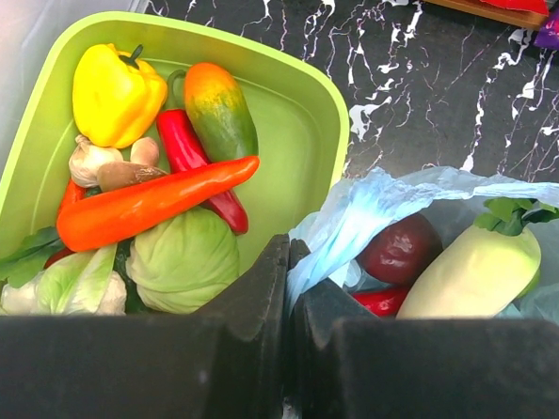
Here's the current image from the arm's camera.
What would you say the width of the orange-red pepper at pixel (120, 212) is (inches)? 1.3 in
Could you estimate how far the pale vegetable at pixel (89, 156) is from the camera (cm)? 38.0 cm
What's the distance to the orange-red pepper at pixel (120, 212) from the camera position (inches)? 13.0 in
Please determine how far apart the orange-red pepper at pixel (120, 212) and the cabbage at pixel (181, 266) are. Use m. 0.066 m
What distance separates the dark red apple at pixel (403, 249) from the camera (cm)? 35.2 cm
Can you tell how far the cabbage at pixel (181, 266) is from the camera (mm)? 336 mm
